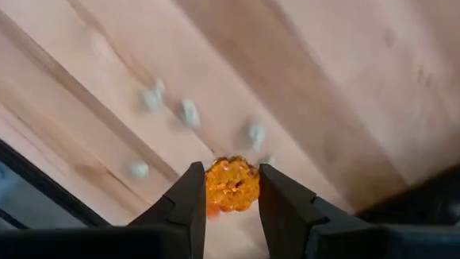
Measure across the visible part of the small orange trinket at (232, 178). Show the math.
True size: about 2.2 cm
Endpoints: (232, 156), (232, 210)
Size in pixels = 210 - 156 = 54 px
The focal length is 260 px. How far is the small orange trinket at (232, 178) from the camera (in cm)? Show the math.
Distance = focal length * true size / size in pixels = 260 * 2.2 / 54 = 10.6 cm
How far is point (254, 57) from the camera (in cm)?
16.0
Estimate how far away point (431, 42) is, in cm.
14.5
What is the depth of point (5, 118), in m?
0.20
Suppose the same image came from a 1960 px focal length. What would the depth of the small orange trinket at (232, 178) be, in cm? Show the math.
Distance = focal length * true size / size in pixels = 1960 * 2.2 / 54 = 79.9 cm
